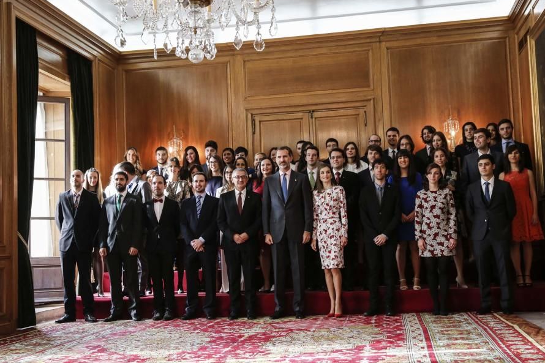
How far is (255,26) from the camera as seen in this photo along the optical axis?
957 cm

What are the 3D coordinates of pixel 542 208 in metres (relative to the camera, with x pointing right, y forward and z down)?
(3.34, 7.36, 0.33)

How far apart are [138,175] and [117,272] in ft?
5.67

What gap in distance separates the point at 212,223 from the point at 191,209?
292mm

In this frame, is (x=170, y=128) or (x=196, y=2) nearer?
(x=196, y=2)

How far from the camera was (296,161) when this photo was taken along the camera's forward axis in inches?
298

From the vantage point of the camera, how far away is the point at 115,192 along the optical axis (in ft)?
23.2

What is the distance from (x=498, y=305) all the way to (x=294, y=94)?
454 centimetres

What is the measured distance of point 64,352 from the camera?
472cm

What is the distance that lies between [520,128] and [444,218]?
3.27 meters

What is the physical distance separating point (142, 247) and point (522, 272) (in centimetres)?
432

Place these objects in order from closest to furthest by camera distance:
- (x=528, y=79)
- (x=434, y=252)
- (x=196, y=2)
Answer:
(x=196, y=2) → (x=434, y=252) → (x=528, y=79)

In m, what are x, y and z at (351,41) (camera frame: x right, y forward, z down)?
(1.21, 9.14, -2.14)

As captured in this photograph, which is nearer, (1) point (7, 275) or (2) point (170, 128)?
(1) point (7, 275)

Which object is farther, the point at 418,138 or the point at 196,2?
the point at 418,138

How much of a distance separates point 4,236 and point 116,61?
14.1ft

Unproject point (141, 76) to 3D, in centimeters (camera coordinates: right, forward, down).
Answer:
(-214, 977, -170)

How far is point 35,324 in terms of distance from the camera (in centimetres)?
641

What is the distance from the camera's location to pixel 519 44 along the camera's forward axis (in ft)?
27.8

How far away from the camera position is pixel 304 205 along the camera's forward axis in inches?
249

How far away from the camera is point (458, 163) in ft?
24.1

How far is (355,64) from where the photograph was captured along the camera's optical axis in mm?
9156

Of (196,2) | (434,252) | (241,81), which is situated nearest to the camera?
(196,2)
